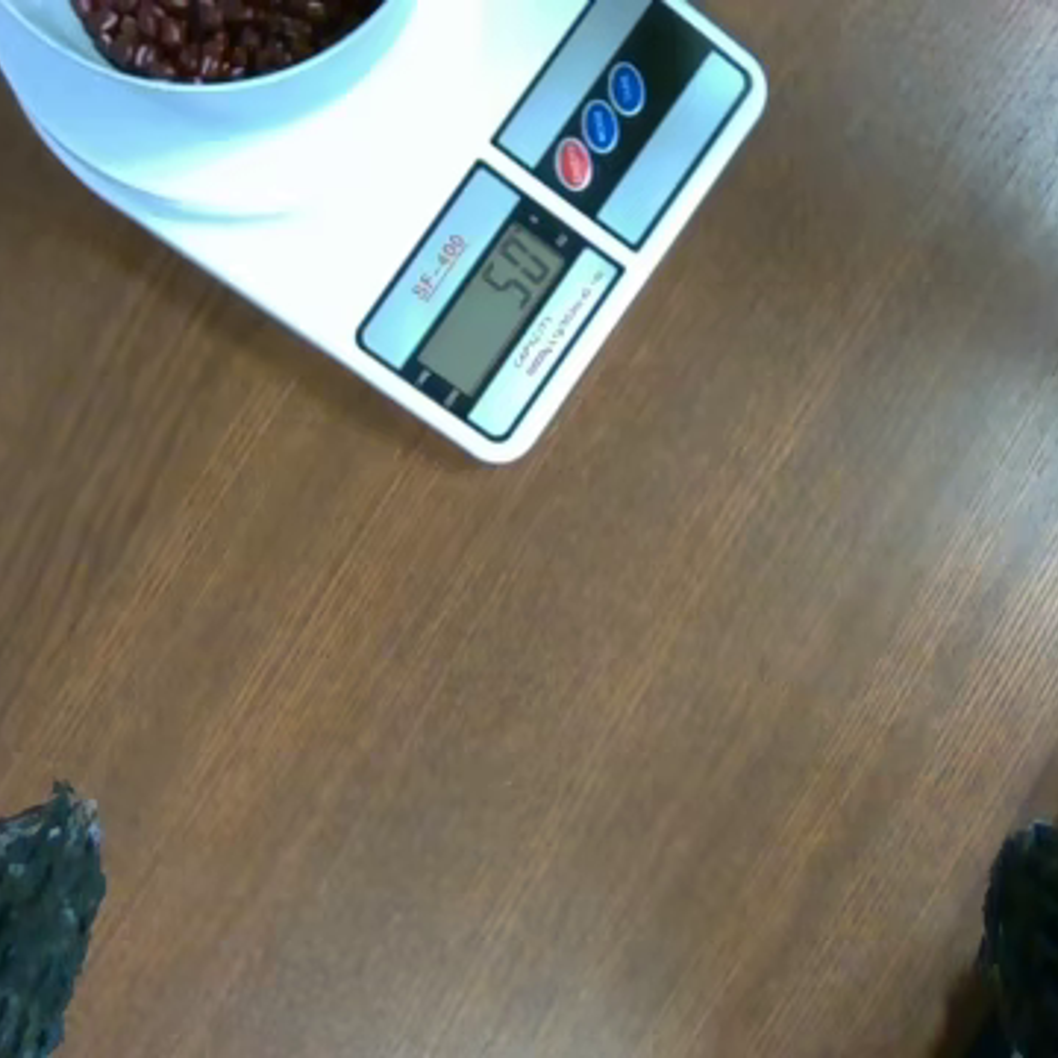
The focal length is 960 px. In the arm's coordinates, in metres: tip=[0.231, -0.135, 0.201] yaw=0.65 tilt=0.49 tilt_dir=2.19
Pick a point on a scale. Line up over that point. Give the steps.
Scale: at (436, 192)
Where the gripper would land: (543, 659)
Offset right in the image ~ -0.034 m
Offset up in the image ~ 0.142 m
Image right, in the arm's axes = (cos(yaw), sin(yaw)) = (cos(0.65), sin(0.65)) = (0.796, 0.605)
Image up, in the arm's axes = (-sin(yaw), cos(yaw)) = (-0.605, 0.796)
Move = offset right * image right + offset up * image up = -0.034 * (0.796, 0.605) + 0.142 * (-0.605, 0.796) = (-0.113, 0.092) m
Goal = tip + move = (0.231, -0.135) + (-0.113, 0.092) = (0.118, -0.043) m
Length of the move = sqrt((-0.113)**2 + 0.092**2) = 0.146 m
Lined up before moving (within 0.02 m)? 0.146 >= 0.02, so no
